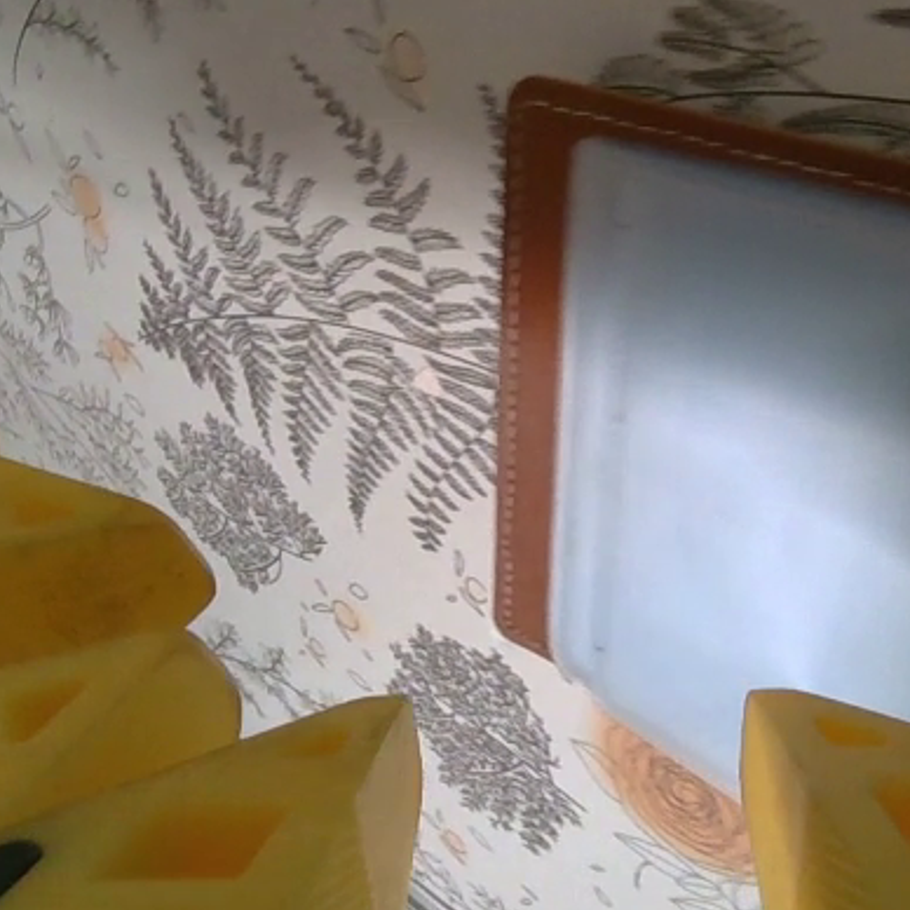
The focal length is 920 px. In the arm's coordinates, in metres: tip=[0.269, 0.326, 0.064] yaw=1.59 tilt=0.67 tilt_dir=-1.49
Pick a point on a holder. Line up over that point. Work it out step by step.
Holder: pixel (845, 458)
Spot straight below the gripper: (772, 535)
Error right in the picture ≈ 0.008 m
Error up in the picture ≈ 0.015 m
Picture right, in the arm's axes = (cos(yaw), sin(yaw)) = (cos(1.59), sin(1.59)) = (-0.019, 1.000)
Picture up, in the arm's axes = (-sin(yaw), cos(yaw)) = (-1.000, -0.019)
Move = error right × picture right + error up × picture up = 0.008 × (-0.019, 1.000) + 0.015 × (-1.000, -0.019) = (-0.015, 0.008) m
New position = tip + move = (0.269, 0.326) + (-0.015, 0.008) = (0.254, 0.334) m
Distance to move = √((-0.015)² + 0.008²) = 0.017 m
Lined up to begin with (within 0.02 m)? 0.017 < 0.02, so yes
